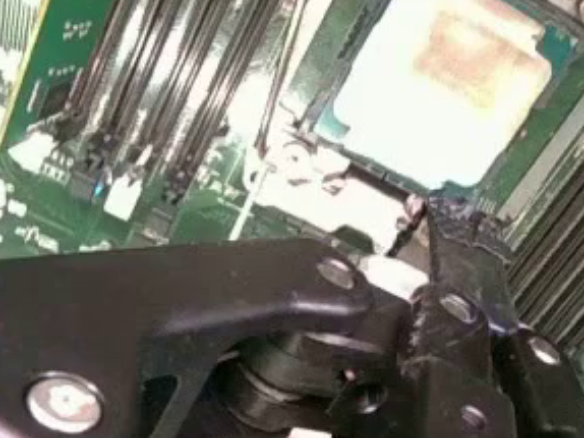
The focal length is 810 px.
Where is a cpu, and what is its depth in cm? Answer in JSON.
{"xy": [450, 70], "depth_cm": 19.4}
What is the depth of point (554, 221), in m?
0.223
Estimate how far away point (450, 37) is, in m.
0.190
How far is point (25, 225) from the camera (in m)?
0.227
